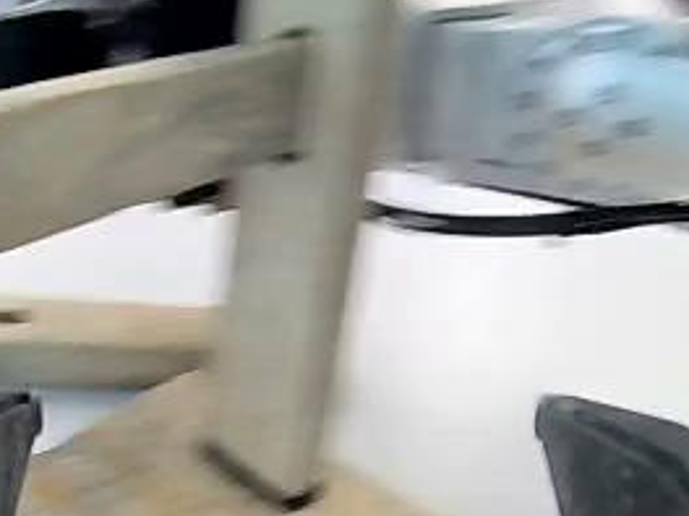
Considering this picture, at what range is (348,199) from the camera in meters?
0.209

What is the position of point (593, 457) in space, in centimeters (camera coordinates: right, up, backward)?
(2.6, -2.1, -8.4)

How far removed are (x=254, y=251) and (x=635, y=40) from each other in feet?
0.394

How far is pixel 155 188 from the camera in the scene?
176mm

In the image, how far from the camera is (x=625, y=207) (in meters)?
0.259

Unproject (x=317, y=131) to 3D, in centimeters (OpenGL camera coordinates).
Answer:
(-0.7, 3.2, -20.4)

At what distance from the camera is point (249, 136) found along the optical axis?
195 millimetres

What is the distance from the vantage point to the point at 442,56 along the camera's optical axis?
0.243 m

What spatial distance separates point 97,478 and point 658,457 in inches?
7.94

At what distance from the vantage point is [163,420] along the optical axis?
0.268m

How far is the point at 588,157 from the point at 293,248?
0.307 feet

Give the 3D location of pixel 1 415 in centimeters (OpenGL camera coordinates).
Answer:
(-3.8, -1.8, -8.4)

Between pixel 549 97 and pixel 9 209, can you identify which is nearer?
pixel 9 209

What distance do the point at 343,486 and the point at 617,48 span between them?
0.507 ft

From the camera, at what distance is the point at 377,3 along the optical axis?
0.630 feet

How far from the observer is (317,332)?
0.222 m

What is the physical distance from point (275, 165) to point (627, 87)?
0.334ft

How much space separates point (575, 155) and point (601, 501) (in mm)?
178

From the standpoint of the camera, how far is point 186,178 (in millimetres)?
183
